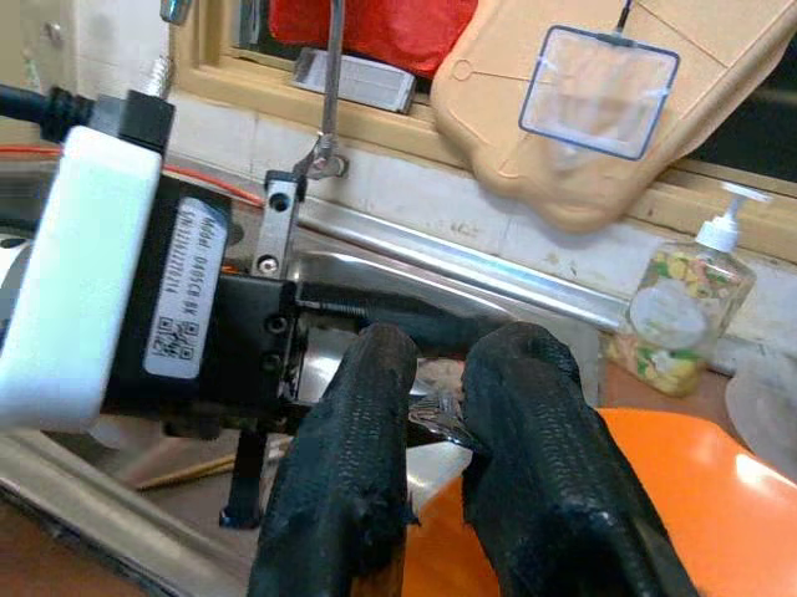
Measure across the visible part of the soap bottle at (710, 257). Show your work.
Physical size ~ 17.9 cm
Edges: (642, 379), (748, 189)
Apparent size = sqrt((748 - 642)**2 + (379 - 189)**2) = 218 px
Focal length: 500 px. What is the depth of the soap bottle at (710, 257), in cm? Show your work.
Distance = focal length * physical size / apparent size = 500 * 17.9 / 218 = 41.1 cm
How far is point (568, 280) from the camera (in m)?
0.580
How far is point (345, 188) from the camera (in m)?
0.663
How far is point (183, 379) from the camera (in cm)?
11.0
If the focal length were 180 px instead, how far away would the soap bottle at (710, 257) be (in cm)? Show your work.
Distance = focal length * physical size / apparent size = 180 * 17.9 / 218 = 14.8 cm
